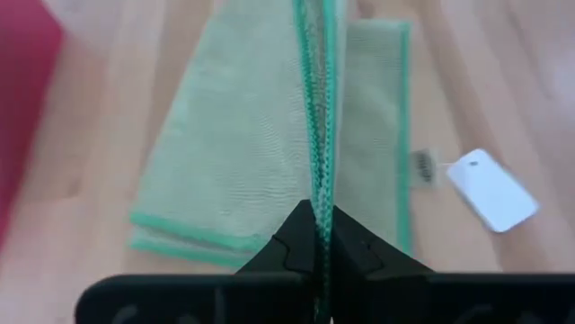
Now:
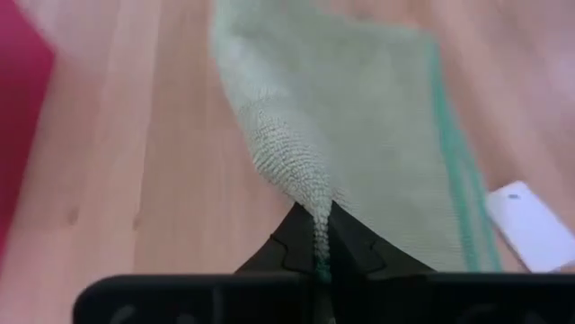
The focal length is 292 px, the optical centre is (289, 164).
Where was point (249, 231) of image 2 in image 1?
[238, 209]
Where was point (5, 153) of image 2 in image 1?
[13, 125]
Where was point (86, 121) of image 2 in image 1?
[90, 97]
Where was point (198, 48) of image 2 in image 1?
[200, 29]
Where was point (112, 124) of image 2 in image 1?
[115, 101]
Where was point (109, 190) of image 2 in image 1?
[109, 164]
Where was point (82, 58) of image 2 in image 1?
[88, 36]
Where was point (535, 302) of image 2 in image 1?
on the gripper
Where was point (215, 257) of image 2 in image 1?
[205, 232]
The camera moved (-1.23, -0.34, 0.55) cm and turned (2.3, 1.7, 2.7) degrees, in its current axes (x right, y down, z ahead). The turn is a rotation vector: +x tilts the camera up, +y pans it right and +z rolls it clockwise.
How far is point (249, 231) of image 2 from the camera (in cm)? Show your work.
Same point in image 1: (238, 209)
Lens distortion: small
Corrected for the turn = (238, 209) rotated by (-2.3, -1.7, -2.7) degrees = (231, 224)
Parallax in x = 231 − 249 = -18 px
Pixels from centre = 231 − 289 = -58 px
Depth = (focal length × move right − pixels from centre × move ahead) ÷ parallax = (292 × (-1.23) − (-58) × 0.55) ÷ (-18) = (-359.16 − (-31.9)) ÷ (-18) = -327.26 ÷ (-18) = 18.2 cm
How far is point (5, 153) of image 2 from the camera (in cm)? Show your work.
Same point in image 1: (13, 125)
Lens distortion: small
Corrected for the turn = (13, 125) rotated by (-2.3, -1.7, -2.7) degrees = (-4, 149)
Parallax in x = -4 − 5 = -9 px, too small to triangulate
Estimated depth ≈ 21.8 cm
